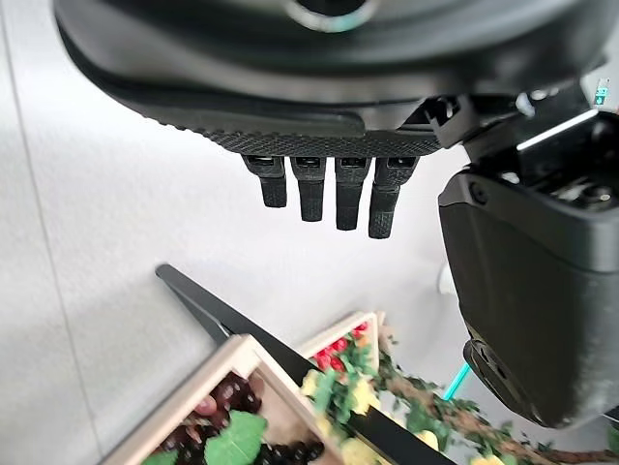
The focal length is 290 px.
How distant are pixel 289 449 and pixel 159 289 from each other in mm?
430

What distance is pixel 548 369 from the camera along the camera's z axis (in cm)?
6.8

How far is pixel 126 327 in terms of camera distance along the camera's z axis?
1.951ft

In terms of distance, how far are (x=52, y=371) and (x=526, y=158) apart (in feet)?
2.44

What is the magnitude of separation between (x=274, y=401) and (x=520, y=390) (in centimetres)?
36.0

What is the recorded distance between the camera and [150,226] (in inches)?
23.13

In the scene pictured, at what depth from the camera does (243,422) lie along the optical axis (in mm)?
329

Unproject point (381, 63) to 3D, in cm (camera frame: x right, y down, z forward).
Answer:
(0.9, -2.8, 4.6)

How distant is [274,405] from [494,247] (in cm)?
38.9

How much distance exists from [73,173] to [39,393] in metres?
0.40

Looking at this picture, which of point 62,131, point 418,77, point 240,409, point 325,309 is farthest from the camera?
point 325,309

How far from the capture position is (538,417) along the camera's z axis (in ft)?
0.26

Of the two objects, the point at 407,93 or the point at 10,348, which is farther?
the point at 10,348

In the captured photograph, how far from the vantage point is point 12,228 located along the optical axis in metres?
0.44

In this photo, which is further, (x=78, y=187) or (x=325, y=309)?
(x=325, y=309)

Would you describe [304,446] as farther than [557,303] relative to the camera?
Yes

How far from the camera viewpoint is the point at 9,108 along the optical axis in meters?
0.41

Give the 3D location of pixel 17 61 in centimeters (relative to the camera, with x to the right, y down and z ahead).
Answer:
(-43.8, -25.8, 40.4)

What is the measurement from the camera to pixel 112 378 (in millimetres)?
596

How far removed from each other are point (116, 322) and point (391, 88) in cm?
70.3

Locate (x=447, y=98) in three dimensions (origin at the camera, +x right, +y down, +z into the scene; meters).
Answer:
(0.026, -0.030, 0.061)

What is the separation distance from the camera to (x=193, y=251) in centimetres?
66.6

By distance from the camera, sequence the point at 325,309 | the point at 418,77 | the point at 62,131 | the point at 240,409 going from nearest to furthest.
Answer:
the point at 418,77 → the point at 240,409 → the point at 62,131 → the point at 325,309
